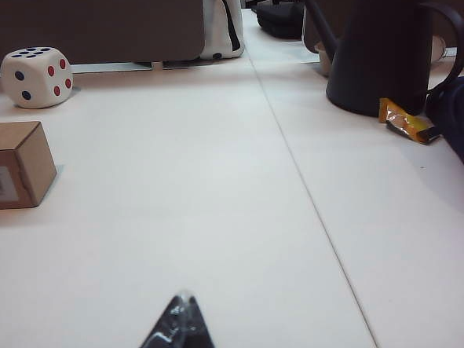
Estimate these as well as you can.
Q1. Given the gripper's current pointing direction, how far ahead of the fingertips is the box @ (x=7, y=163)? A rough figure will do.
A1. about 0.22 m

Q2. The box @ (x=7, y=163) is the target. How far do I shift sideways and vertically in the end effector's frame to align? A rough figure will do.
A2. left by 0.19 m, then down by 0.10 m

